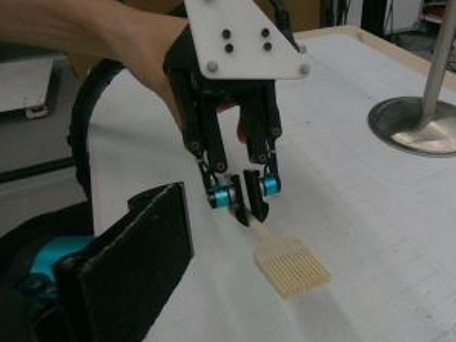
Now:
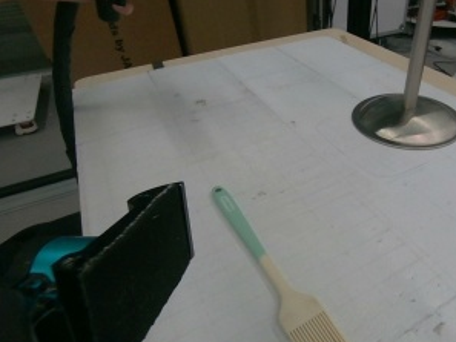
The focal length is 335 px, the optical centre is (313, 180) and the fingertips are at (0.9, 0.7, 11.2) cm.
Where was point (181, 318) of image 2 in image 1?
[194, 323]
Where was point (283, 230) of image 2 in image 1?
[297, 235]
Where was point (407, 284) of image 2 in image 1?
[423, 298]
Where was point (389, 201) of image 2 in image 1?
[405, 210]
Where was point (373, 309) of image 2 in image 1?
[389, 323]
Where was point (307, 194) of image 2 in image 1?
[322, 198]
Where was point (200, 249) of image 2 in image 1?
[210, 250]
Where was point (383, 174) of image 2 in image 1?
[399, 180]
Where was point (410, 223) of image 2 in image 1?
[427, 234]
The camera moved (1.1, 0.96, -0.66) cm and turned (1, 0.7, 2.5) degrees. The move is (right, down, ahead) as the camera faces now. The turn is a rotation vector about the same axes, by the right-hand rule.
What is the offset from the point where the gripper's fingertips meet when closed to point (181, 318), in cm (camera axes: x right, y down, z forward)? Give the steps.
In image 1: (194, 323)
Lens distortion: small
With the camera's turn undone = (194, 323) rotated by (-1, -0.7, -2.5) degrees = (195, 336)
Shift in y = 336 - 318 = 18 px
Pixels from centre = 336 - 180 = 156 px
Depth = (focal length * move down - pixels from centre * move ahead) / shift = (335 * 0.96 - 156 * (-0.66)) / 18 = (321.6 - (-102.96)) / 18 = 424.56 / 18 = 23.6 cm
Right of the camera = (x - centre x) * depth / focal length = (181 - 313) * 23.6 / 335 = -9.3 cm
Down from the camera = (y - centre y) * depth / focal length = (318 - 180) * 23.6 / 335 = 9.7 cm
From the fingertips = (right, down, depth) - fingertips = (-9.3, 9.7, 23.6) - (0.9, 0.7, 11.2) = (-10.2, 9.0, 12.4) cm
Is that point where the fingertips would close? no
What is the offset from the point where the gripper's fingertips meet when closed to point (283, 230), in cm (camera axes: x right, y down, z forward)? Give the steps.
In image 1: (297, 235)
Lens distortion: small
With the camera's turn undone = (297, 235) rotated by (-1, -0.7, -2.5) degrees = (295, 242)
Shift in x = 295 - 283 = 12 px
Pixels from centre = 295 - 313 = -18 px
Depth = (focal length * move right - pixels from centre * move ahead) / shift = (335 * 1.1 - (-18) * (-0.66)) / 12 = (368.5 - 11.88) / 12 = 356.62 / 12 = 29.7 cm
Right of the camera = (x - centre x) * depth / focal length = (283 - 313) * 29.7 / 335 = -2.7 cm
Down from the camera = (y - centre y) * depth / focal length = (230 - 180) * 29.7 / 335 = 4.4 cm
From the fingertips = (right, down, depth) - fingertips = (-2.7, 4.4, 29.7) - (0.9, 0.7, 11.2) = (-3.6, 3.7, 18.5) cm
Is that point where the fingertips would close? no
